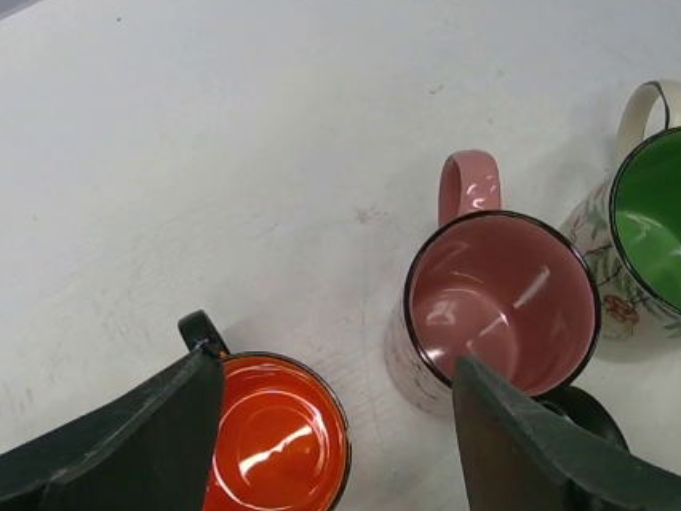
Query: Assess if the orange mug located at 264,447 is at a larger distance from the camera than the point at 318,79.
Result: nope
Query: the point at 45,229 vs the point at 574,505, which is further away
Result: the point at 45,229
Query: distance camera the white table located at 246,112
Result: approximately 16.9 in
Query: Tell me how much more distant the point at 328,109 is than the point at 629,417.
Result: approximately 2.4 in
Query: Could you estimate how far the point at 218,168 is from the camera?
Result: approximately 16.4 in
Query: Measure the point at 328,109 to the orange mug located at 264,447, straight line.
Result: approximately 8.8 in
